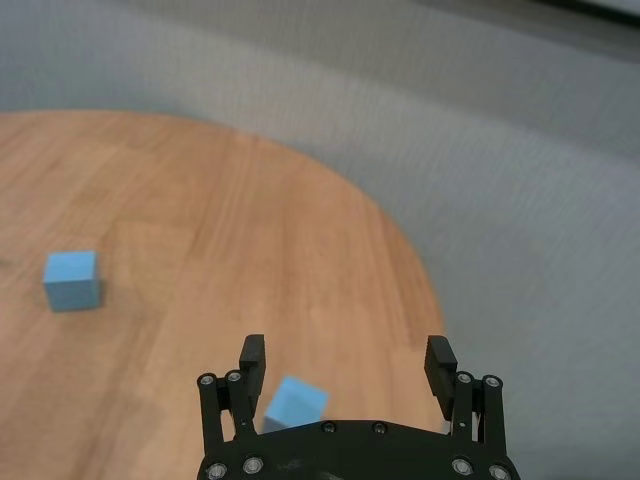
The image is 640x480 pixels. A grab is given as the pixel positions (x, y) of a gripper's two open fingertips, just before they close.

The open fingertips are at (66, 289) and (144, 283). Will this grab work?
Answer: No

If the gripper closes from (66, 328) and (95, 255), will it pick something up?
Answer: Yes

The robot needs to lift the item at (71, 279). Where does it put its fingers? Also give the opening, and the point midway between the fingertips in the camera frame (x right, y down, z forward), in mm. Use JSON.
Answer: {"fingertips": [[34, 292], [115, 285]], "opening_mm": 53, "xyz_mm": [-181, 35, 291]}

